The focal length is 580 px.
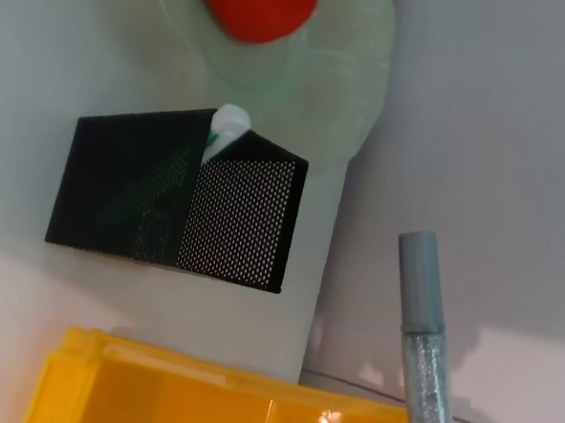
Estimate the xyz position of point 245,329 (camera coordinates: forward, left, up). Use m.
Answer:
(0.430, 0.028, -0.088)

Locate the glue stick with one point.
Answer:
(423,341)

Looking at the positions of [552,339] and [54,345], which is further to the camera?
[552,339]

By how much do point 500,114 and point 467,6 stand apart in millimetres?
112

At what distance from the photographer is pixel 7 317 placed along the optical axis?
0.984ft

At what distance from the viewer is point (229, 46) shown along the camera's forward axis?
0.40 metres

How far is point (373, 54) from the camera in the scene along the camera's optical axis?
0.45 m

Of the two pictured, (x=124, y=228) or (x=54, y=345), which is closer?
(x=124, y=228)

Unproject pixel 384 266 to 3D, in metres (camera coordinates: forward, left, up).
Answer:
(0.481, -0.085, -0.046)

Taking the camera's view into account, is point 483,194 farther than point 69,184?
Yes

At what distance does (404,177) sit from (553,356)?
0.18 metres

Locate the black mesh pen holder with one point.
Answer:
[177, 199]

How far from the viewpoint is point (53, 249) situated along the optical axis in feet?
1.04

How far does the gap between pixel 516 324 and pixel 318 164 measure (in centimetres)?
17.9

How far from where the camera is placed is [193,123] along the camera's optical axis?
0.848ft

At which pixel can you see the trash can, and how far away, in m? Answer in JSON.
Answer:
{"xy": [211, 399], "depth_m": 0.405}

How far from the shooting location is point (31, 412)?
28.0cm

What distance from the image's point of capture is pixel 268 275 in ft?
0.97

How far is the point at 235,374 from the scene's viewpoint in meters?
0.26

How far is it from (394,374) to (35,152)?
0.30m
